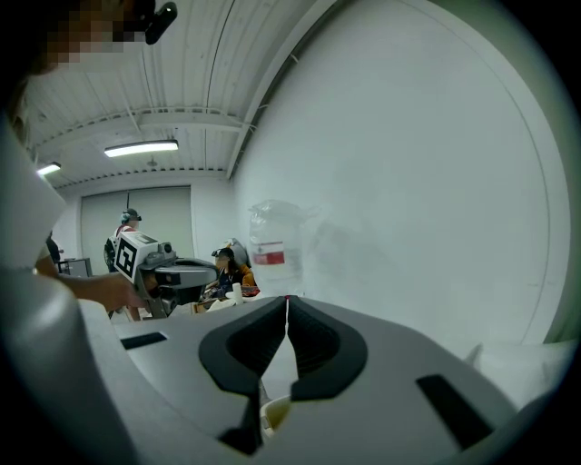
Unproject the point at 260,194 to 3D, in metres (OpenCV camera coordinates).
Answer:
(-0.405, -0.442, 1.699)

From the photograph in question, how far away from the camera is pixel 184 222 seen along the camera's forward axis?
321.3 centimetres

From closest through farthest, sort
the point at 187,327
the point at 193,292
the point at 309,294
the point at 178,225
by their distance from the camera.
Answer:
the point at 187,327 < the point at 193,292 < the point at 309,294 < the point at 178,225

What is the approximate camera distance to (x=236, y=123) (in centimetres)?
173.0

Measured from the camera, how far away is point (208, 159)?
2868mm

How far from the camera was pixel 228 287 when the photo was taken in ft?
4.730

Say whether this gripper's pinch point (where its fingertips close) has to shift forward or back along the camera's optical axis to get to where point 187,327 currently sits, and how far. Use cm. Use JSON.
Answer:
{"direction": "back", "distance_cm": 5.8}

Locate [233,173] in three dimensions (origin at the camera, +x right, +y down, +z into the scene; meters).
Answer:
(-1.623, -1.579, 3.517)

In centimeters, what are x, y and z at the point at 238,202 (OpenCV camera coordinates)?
(-127.8, -65.4, 312.3)

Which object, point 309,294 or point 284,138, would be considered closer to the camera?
point 309,294

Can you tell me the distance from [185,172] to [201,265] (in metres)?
4.375

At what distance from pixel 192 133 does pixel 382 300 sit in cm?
327.9

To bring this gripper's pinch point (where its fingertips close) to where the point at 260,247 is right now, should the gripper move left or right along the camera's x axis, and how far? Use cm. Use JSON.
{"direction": "left", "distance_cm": 14.0}

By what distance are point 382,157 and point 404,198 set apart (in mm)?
185

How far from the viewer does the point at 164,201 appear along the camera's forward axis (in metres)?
2.986

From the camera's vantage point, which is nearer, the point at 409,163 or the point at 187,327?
the point at 187,327

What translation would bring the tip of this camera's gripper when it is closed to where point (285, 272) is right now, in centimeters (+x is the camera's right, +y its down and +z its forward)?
(-2.3, 15.1, 53.2)

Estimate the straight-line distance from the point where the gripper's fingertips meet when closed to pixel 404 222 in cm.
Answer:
51.7

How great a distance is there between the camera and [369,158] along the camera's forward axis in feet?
1.646

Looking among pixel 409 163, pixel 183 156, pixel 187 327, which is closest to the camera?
pixel 187 327

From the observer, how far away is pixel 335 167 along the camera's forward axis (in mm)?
667

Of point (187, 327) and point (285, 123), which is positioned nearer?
point (187, 327)

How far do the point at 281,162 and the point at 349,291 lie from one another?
1138 millimetres

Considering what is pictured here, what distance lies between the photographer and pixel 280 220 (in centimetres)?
63.4

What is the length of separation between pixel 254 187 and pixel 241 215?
1.198 meters

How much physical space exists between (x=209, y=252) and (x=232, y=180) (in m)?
2.170

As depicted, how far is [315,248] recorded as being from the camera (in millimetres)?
853
